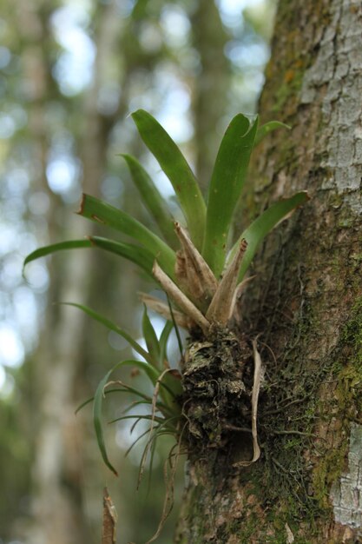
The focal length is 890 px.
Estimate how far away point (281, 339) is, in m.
0.80
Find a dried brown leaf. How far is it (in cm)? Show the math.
Position in the image: (180, 298)
Endpoints: (153, 268), (207, 330)
Size in the image = sqrt((207 - 153)**2 + (330 - 268)**2) = 82 px
True size ~ 7.4 cm
Depth = focal length * true size / size in the image = 890 * 7.4 / 82 = 80.3 cm
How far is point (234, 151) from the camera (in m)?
0.77
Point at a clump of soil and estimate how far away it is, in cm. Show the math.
Position in the image: (217, 390)
Endpoints: (208, 447), (226, 331)
Size in the image = sqrt((226 - 208)**2 + (447 - 331)**2) = 117 px
True size ~ 10.0 cm
Depth = focal length * true size / size in the image = 890 * 10.0 / 117 = 76.1 cm
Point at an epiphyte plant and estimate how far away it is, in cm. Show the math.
Position in the image: (189, 289)
Endpoints: (150, 115), (192, 454)
Size in the image = sqrt((192 - 150)**2 + (454 - 115)**2) = 342 px
True size ~ 30.4 cm
Depth = focal length * true size / size in the image = 890 * 30.4 / 342 = 79.1 cm
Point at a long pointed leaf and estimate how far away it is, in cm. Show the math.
Position in the image: (227, 189)
Endpoints: (211, 268), (242, 116)
Size in the image = sqrt((242 - 211)**2 + (268 - 116)**2) = 155 px
True size ~ 13.8 cm
Depth = focal length * true size / size in the image = 890 * 13.8 / 155 = 79.2 cm
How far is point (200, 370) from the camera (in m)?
0.76
